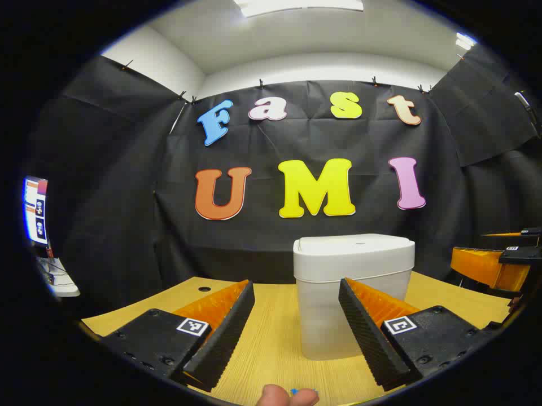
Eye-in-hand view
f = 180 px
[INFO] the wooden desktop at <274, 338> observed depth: 32 cm
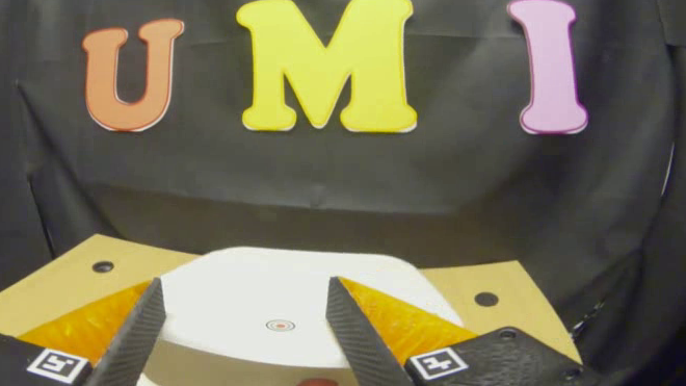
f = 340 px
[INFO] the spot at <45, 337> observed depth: 7 cm
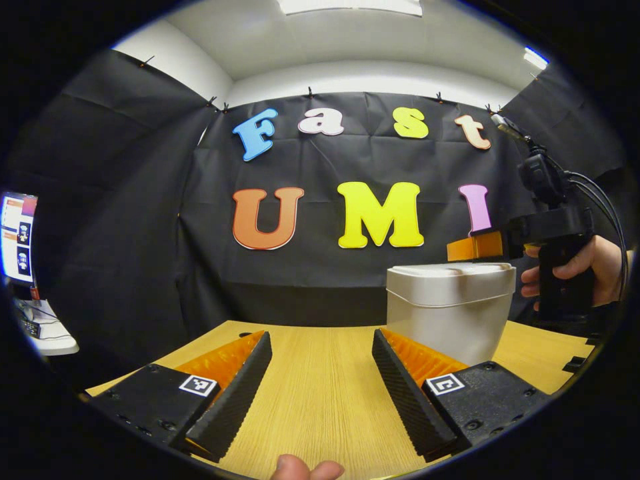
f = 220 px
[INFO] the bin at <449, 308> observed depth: 23 cm
